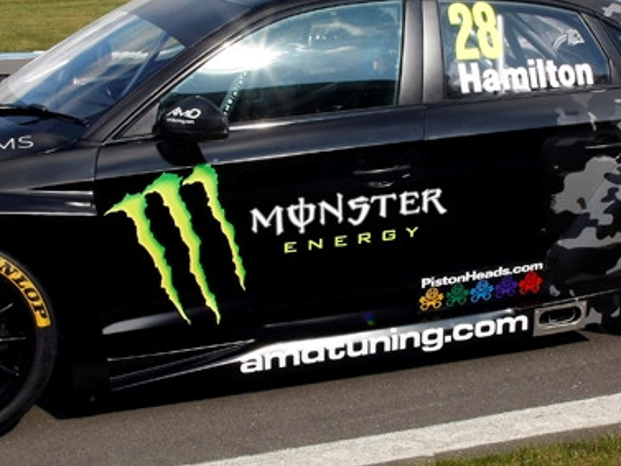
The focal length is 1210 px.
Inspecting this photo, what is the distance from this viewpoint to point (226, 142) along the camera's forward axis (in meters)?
4.22

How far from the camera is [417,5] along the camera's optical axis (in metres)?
4.65

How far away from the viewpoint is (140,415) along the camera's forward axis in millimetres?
4391

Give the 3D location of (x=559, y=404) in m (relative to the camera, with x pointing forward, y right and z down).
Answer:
(4.49, 0.90, 0.62)

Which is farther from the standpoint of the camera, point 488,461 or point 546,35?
point 546,35

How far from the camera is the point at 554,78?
4794mm

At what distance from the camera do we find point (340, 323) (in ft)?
14.6

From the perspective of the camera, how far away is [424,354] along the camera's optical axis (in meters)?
4.68

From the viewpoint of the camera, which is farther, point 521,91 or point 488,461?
point 521,91

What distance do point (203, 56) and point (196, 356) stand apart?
3.52 feet

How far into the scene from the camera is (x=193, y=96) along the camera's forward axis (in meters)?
4.20

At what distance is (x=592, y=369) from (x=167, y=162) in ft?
6.23

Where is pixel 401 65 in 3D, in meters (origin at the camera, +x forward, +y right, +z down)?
(4.56, 0.34, -0.63)

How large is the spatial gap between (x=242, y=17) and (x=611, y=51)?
5.10 ft

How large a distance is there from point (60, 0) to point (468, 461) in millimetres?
17336

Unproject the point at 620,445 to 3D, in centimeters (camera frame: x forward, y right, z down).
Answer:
(406, 101, 69)

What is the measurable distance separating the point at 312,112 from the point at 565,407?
1.40 meters

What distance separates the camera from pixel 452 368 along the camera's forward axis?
4.84 meters

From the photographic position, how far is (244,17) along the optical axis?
14.5 ft

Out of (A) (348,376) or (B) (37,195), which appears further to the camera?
(A) (348,376)

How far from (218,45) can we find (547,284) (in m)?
1.59
